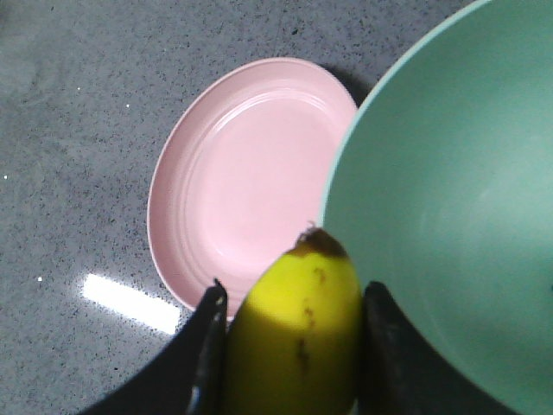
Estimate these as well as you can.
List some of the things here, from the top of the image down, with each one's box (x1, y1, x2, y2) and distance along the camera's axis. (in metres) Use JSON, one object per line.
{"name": "green bowl", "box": [321, 0, 553, 415], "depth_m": 0.222}
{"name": "pink plate", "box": [148, 58, 357, 318], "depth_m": 0.341}

